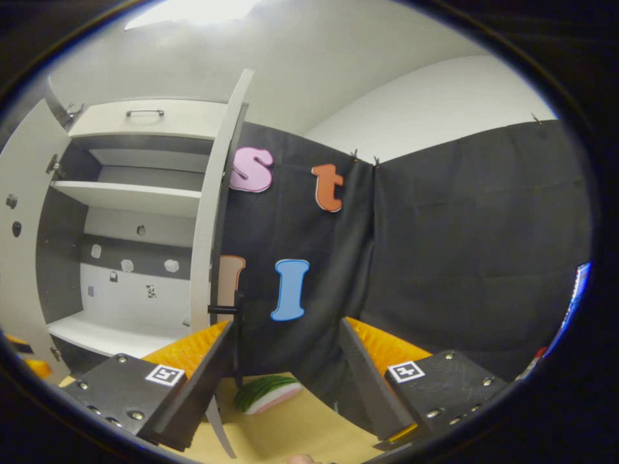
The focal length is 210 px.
Query: Taking the surface at <436, 261> as the closer one, how much farther is the surface at <379, 92> in inches? Tell me briefly.
Result: I'd say 23.5 inches.
Query: does the camera sit more than 40 inches from the surface at <324, 116>
True or false?
Result: true
Query: The surface at <431, 120> or the surface at <147, 149>: which one is farther away from the camera? Tell me briefly.
Result: Looks like the surface at <431, 120>.
Query: From the camera, how far is the surface at <314, 202> in inches? Tell me briefly.
Result: It's 35.6 inches away.
Query: If I drew a straight line from the surface at <314, 202> to the surface at <147, 149>, how long would it be in inches? Tell me briefly.
Result: It comes to 27.4 inches.
